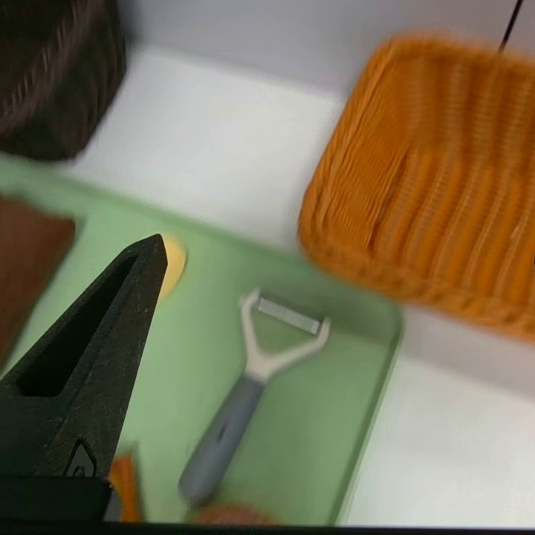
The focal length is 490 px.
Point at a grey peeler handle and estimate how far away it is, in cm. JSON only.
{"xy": [206, 467], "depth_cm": 29.9}
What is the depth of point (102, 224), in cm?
39.9
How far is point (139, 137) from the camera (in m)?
0.45
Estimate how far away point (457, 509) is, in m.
0.30
